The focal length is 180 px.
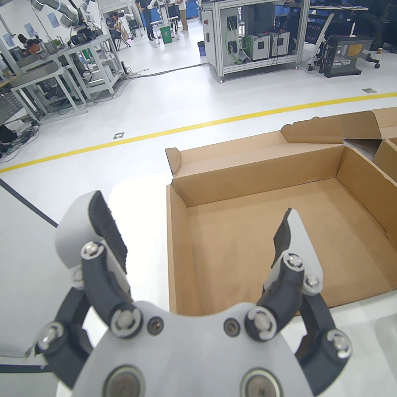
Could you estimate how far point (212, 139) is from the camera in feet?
5.861

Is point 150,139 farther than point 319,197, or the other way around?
point 150,139

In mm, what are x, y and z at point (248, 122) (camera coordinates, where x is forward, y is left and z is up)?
(1885, -524, 790)

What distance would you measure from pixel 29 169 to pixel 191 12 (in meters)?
6.663

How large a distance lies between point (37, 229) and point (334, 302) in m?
0.656

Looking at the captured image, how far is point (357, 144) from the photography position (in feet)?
1.264

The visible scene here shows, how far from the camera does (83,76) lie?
302.0 centimetres

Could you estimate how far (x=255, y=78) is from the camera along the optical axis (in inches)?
104.50

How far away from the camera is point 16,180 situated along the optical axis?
6.039 feet

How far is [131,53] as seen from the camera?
4.967m

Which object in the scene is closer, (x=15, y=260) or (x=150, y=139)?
(x=15, y=260)

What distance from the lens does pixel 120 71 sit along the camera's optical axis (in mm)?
3721

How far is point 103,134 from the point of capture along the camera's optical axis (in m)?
2.238

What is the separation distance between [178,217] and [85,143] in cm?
241.9

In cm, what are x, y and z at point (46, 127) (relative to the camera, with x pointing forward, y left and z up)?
(278.2, 251.0, 117.2)

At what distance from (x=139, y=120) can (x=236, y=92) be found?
1359mm

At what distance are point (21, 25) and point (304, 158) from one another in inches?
243.76

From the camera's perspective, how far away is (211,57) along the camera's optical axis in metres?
2.737

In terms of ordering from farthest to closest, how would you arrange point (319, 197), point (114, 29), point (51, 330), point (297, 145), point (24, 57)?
point (114, 29), point (24, 57), point (297, 145), point (319, 197), point (51, 330)

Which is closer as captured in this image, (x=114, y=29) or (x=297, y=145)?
(x=297, y=145)

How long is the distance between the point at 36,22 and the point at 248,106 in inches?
211.95

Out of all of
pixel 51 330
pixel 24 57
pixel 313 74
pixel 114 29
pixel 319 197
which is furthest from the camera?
pixel 114 29

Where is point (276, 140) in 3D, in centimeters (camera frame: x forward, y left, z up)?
(51.6, -22.3, 16.6)
